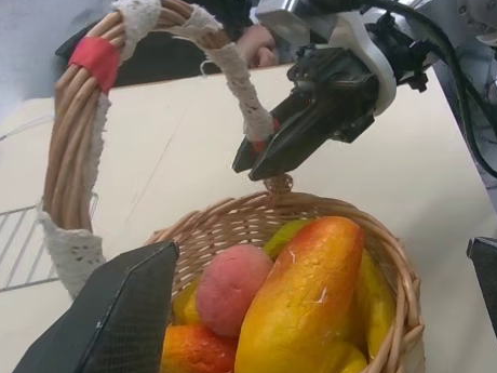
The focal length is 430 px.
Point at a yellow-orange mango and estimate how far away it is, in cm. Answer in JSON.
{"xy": [298, 312], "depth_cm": 23.0}
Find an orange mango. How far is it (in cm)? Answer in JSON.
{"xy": [197, 361], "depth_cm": 26.2}
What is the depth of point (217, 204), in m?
0.322
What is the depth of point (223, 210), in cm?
32.7
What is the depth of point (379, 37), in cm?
27.5
